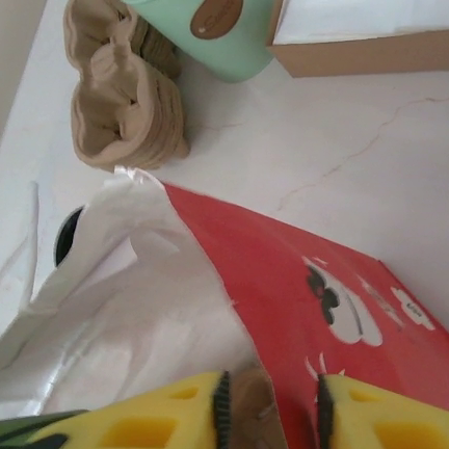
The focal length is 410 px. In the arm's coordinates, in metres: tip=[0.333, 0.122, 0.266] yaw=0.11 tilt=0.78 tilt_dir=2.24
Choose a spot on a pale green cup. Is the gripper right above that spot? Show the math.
Pale green cup: pixel (218, 29)
Where the gripper would land: (425, 340)
Gap right in the picture ≈ -0.149 m
Gap up in the picture ≈ 0.271 m
Picture right, in the arm's axes = (cos(yaw), sin(yaw)) = (cos(0.11), sin(0.11)) = (0.994, 0.110)
Picture up, in the arm's axes = (-sin(yaw), cos(yaw)) = (-0.110, 0.994)
Move = gap right × picture right + gap up × picture up = -0.149 × (0.994, 0.110) + 0.271 × (-0.110, 0.994) = (-0.178, 0.253) m
New position = tip + move = (0.333, 0.122) + (-0.178, 0.253) = (0.155, 0.375) m
Distance to move = √((-0.178)² + 0.253²) = 0.309 m
Lined up (within 0.02 m)? 0.309 ≥ 0.02, so no
